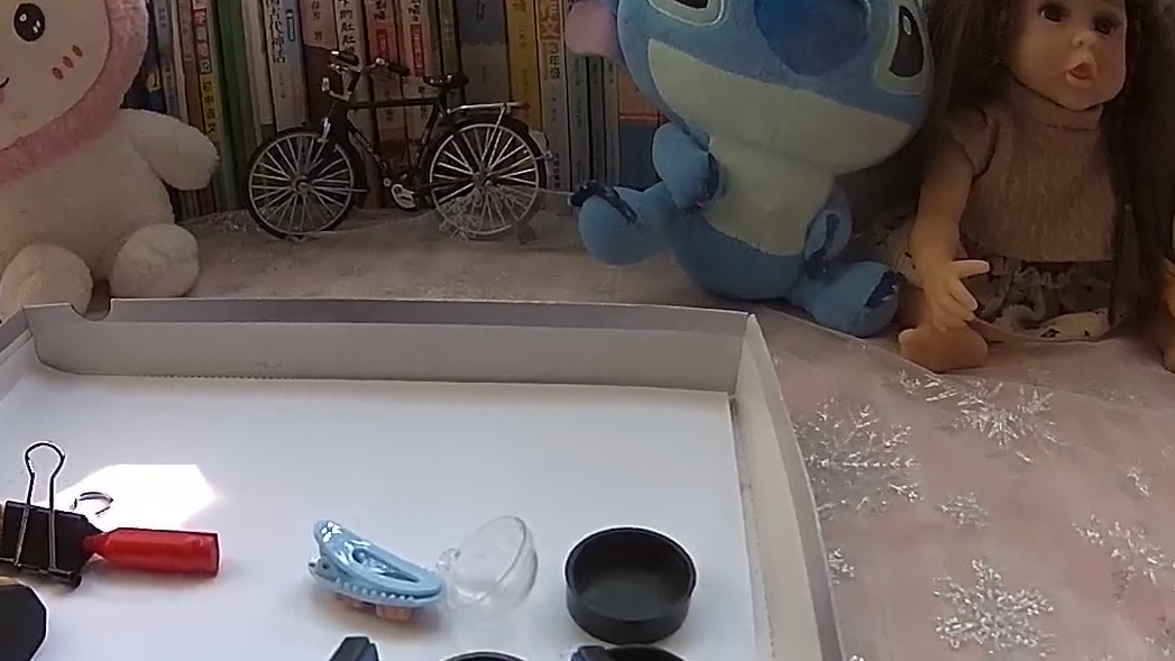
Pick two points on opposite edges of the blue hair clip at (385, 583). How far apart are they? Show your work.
Actual span ≈ 3.4 cm
Endpoints: (316, 550), (430, 605)
Span in the image = sqrt((430 - 316)^2 + (605 - 550)^2) = 127 px
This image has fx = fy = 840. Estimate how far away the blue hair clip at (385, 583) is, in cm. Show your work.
Distance = focal length * actual span / span in the image = 840 * 3.4 / 127 = 22.5 cm
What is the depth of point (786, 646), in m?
0.188
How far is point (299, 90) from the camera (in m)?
0.461
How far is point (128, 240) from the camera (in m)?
0.399
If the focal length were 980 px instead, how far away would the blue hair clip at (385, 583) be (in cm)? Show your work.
Distance = focal length * actual span / span in the image = 980 * 3.4 / 127 = 26.2 cm
